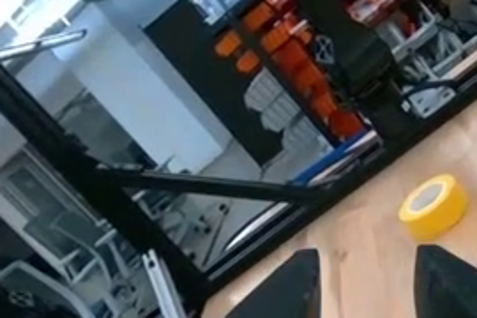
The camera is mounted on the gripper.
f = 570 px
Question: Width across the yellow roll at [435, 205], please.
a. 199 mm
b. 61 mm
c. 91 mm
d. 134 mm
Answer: b. 61 mm

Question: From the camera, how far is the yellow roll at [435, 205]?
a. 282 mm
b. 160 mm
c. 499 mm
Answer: c. 499 mm

